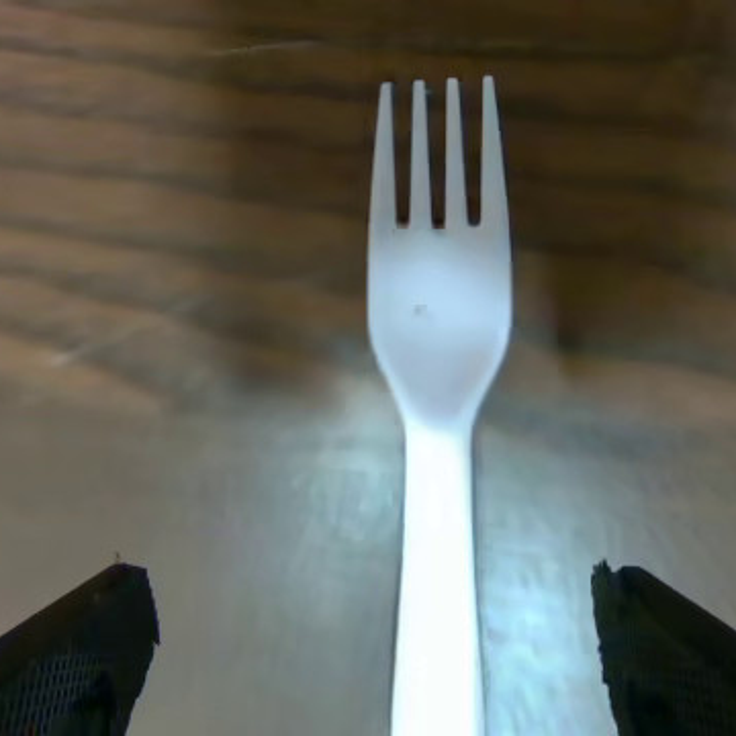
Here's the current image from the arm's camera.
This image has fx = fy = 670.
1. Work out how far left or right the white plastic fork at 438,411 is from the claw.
right: 1.4 cm
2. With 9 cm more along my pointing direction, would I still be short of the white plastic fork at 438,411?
no
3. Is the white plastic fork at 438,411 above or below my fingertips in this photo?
above
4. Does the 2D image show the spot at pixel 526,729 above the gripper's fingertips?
no
